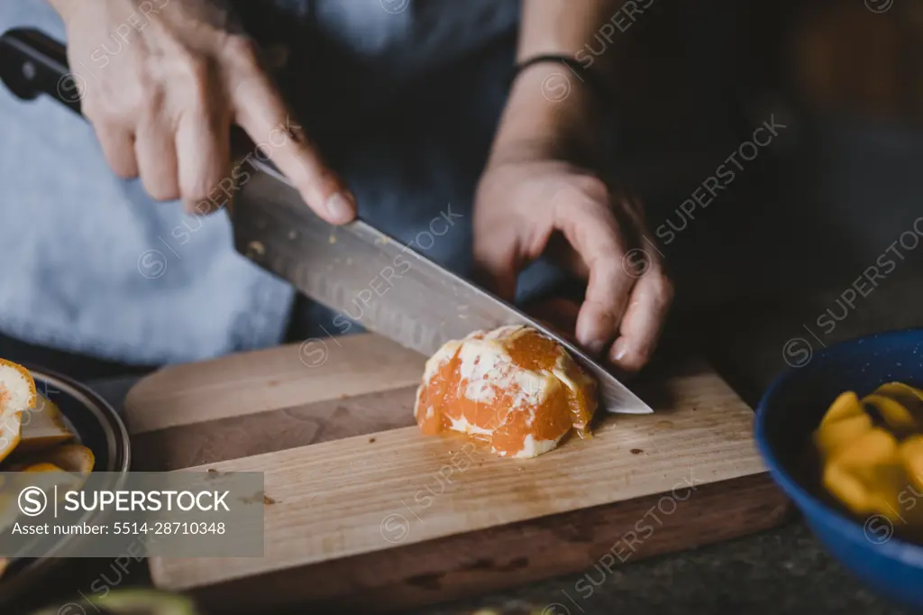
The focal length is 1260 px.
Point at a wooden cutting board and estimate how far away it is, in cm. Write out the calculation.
Pixel: (434, 491)
Endpoints: (135, 467), (781, 495)
Size in pixels = sqrt((781 - 135)^2 + (495 - 467)^2) = 647 px
True size ≈ 25.9 cm
Distance from the camera = focal length * true size / size in pixels = 1260 * 25.9 / 647 = 50.4 cm
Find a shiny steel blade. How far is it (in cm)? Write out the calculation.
Pixel: (379, 279)
Endpoints: (235, 209), (649, 409)
Size in pixels = sqrt((649 - 235)^2 + (409 - 209)^2) = 460 px
True size ≈ 20.7 cm
Distance from the camera = focal length * true size / size in pixels = 1260 * 20.7 / 460 = 56.7 cm
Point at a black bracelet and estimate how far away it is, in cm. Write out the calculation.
Pixel: (576, 72)
Endpoints: (520, 62), (614, 97)
Size in pixels = sqrt((614 - 520)^2 + (97 - 62)^2) = 100 px
True size ≈ 5.2 cm
Distance from the camera = focal length * true size / size in pixels = 1260 * 5.2 / 100 = 65.5 cm
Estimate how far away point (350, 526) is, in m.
0.485
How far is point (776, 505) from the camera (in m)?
0.498
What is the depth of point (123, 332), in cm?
65.2
